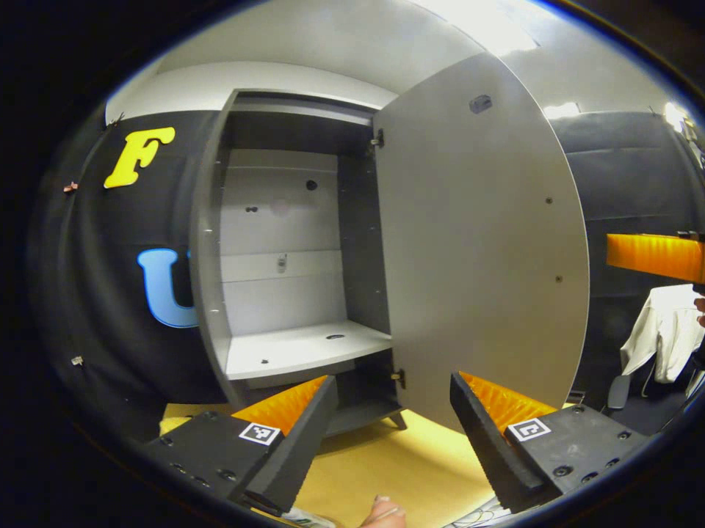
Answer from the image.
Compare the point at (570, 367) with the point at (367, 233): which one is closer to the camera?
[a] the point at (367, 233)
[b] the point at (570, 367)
b
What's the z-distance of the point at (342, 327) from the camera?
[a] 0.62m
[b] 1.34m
a
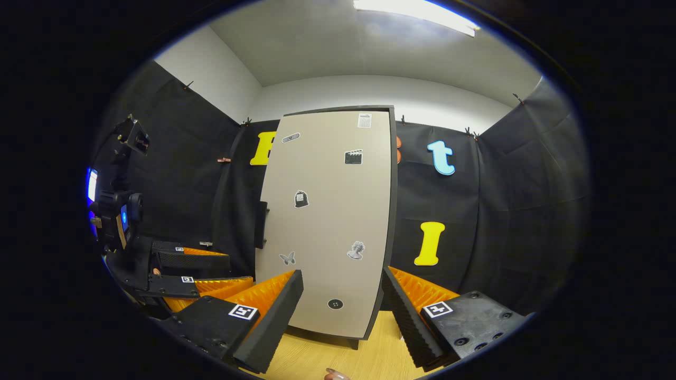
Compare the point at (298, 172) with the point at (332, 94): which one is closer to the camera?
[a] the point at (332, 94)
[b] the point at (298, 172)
b
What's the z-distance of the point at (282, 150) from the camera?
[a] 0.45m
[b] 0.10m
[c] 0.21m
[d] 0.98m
a
